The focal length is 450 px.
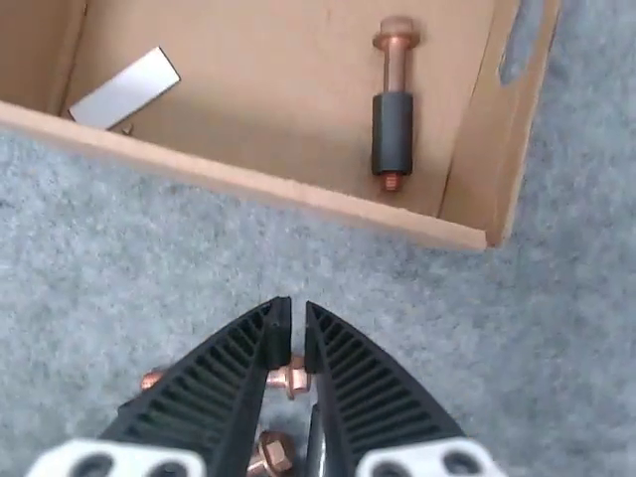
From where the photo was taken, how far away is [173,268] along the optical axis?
0.208 meters

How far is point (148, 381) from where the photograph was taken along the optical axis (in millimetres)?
201

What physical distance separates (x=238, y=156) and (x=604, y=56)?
0.589 ft

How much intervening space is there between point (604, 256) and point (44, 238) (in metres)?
0.260

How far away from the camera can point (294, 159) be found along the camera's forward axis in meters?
0.208

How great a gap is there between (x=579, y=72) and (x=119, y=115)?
216mm

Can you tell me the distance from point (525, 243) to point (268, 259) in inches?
4.73

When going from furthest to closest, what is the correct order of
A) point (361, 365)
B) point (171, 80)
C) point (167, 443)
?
1. point (171, 80)
2. point (361, 365)
3. point (167, 443)

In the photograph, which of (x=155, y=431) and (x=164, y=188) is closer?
(x=155, y=431)

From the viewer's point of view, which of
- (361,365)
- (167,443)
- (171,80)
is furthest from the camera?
(171,80)

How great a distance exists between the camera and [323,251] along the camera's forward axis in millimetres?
209

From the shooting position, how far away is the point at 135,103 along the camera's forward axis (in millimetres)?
206

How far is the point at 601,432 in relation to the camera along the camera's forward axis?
0.686 feet

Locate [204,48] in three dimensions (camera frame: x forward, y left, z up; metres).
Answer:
(0.208, 0.057, 0.088)

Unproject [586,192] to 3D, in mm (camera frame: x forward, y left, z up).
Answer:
(211, -122, 22)

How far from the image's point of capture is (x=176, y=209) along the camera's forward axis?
0.683 feet

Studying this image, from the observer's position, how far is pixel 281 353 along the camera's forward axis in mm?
116

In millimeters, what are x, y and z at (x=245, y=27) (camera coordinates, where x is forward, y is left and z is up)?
(208, 38, 98)

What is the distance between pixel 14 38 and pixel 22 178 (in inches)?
2.59

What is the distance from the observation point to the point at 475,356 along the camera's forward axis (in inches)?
8.24

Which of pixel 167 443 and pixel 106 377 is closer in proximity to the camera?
pixel 167 443

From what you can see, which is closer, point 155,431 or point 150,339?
point 155,431

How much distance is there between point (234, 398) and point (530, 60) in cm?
14.2
